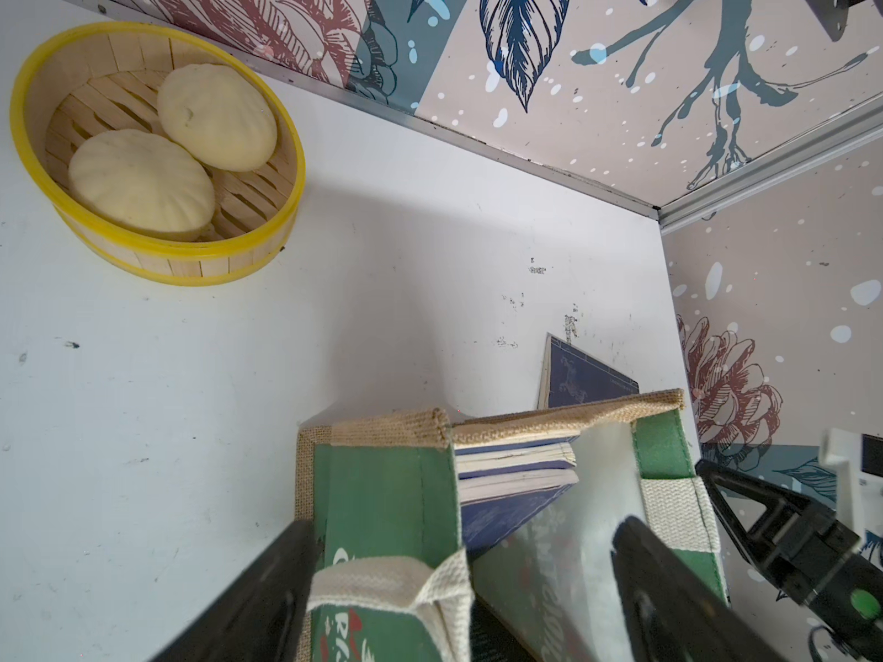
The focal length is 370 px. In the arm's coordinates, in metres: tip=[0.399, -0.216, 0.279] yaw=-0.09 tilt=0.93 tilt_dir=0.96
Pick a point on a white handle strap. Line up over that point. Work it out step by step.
White handle strap: at (396, 585)
Where the gripper would land: (286, 476)
Offset right in the picture ≈ 0.005 m
Offset up in the picture ≈ -0.024 m
Picture right, in the arm's axes = (cos(yaw), sin(yaw)) = (cos(-0.09), sin(-0.09)) = (0.996, -0.090)
Picture up, in the arm's axes = (-sin(yaw), cos(yaw)) = (0.090, 0.996)
Move = offset right × picture right + offset up × picture up = 0.005 × (0.996, -0.090) + (-0.024) × (0.090, 0.996) = (0.003, -0.024) m
Goal = tip + move = (0.399, -0.216) + (0.003, -0.024) = (0.402, -0.240) m
Distance to move = √(0.003² + (-0.024)²) = 0.024 m
Already lined up (within 0.02 m)? 0.024 ≥ 0.02, so no
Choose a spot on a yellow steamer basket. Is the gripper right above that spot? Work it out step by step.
Yellow steamer basket: at (91, 76)
Where the gripper would land: (286, 476)
Offset right in the picture ≈ -0.168 m
Offset up in the picture ≈ 0.260 m
Picture right, in the arm's axes = (cos(yaw), sin(yaw)) = (cos(-0.09), sin(-0.09)) = (0.996, -0.090)
Picture up, in the arm's axes = (-sin(yaw), cos(yaw)) = (0.090, 0.996)
Move = offset right × picture right + offset up × picture up = -0.168 × (0.996, -0.090) + 0.260 × (0.090, 0.996) = (-0.144, 0.274) m
Goal = tip + move = (0.399, -0.216) + (-0.144, 0.274) = (0.255, 0.058) m
Distance to move = √((-0.144)² + 0.274²) = 0.310 m
Lined up (within 0.02 m)? 0.310 ≥ 0.02, so no
